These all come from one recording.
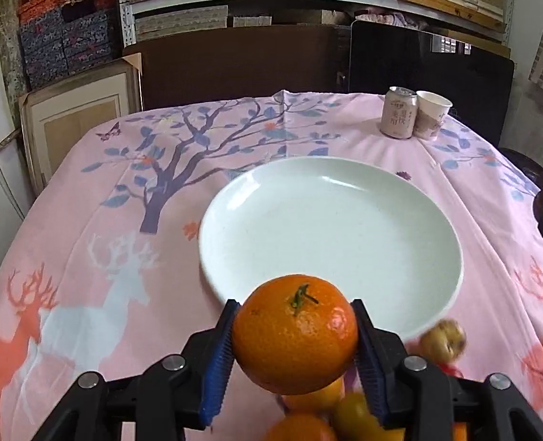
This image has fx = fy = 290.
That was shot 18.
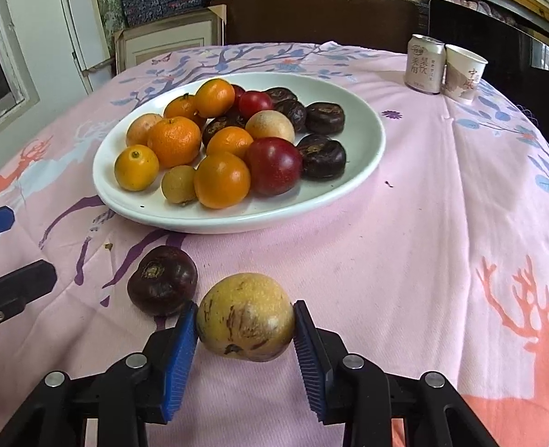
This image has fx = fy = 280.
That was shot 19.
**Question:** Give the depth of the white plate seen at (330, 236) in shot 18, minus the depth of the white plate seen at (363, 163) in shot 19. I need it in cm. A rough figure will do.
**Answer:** 11 cm

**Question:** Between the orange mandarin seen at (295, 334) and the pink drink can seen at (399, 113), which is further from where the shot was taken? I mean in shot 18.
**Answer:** the pink drink can

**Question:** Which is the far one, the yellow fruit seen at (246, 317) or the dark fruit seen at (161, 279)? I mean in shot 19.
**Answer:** the dark fruit

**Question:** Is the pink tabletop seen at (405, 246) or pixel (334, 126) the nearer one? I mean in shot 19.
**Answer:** the pink tabletop seen at (405, 246)

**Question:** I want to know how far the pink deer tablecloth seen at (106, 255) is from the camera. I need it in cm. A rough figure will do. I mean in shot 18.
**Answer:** approx. 28 cm

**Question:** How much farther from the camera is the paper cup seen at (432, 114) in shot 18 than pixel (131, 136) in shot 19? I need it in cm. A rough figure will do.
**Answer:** 24 cm

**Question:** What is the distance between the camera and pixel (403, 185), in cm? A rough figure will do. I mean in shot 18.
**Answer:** approx. 33 cm

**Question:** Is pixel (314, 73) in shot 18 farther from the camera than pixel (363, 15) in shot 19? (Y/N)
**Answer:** Y

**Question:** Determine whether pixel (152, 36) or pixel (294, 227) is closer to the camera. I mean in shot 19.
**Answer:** pixel (294, 227)

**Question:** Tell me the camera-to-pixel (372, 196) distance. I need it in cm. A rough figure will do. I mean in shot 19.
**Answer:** approx. 21 cm

